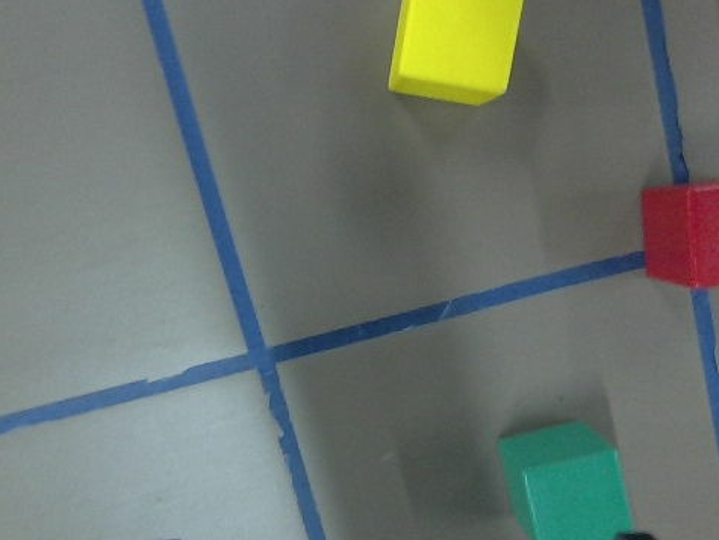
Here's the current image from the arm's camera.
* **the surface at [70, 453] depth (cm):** 38
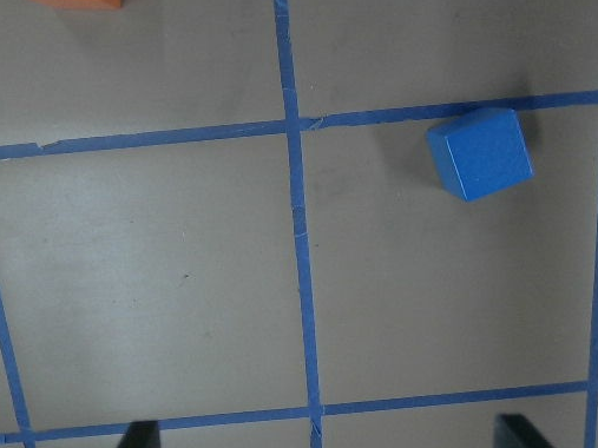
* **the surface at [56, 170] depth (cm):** 41
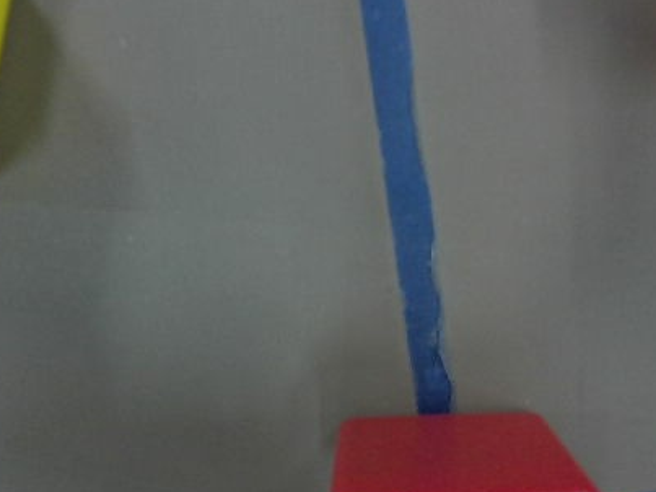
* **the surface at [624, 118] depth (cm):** 17
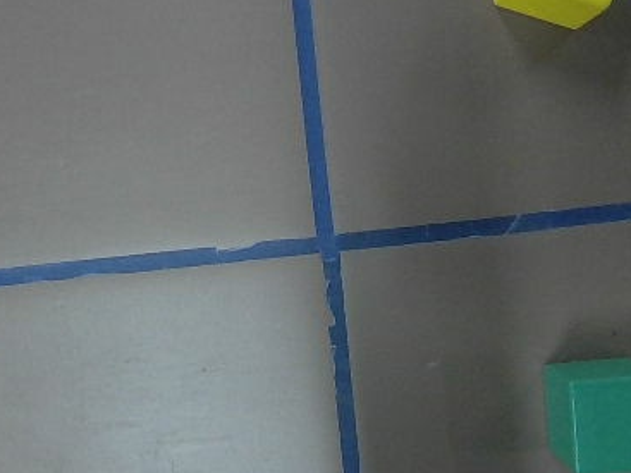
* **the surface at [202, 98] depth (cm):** 45
